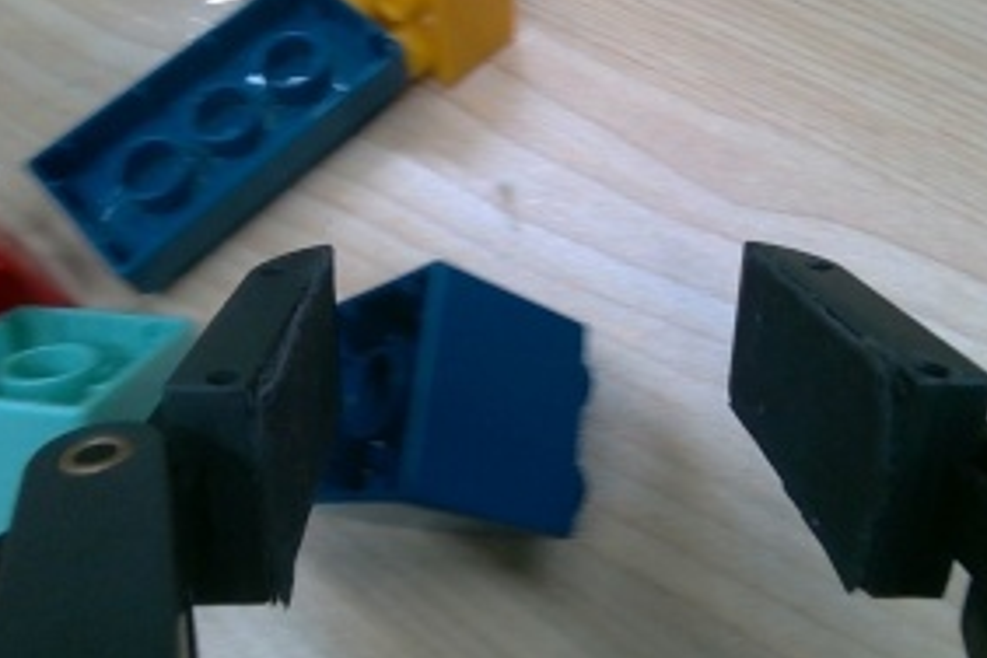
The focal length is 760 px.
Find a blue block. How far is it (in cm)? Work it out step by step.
Location: (176, 162)
Opposite edges: (87, 233), (355, 13)
Apparent size = √((355 − 87)² + (233 − 13)²) = 347 px
Real size ≈ 6.2 cm
Distance = focal length × real size ÷ apparent size = 760 × 6.2 ÷ 347 = 13.6 cm
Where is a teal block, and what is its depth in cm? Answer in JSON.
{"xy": [54, 372], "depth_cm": 11.6}
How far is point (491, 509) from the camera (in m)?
0.100
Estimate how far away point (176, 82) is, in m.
0.141
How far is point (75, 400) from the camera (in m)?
0.107
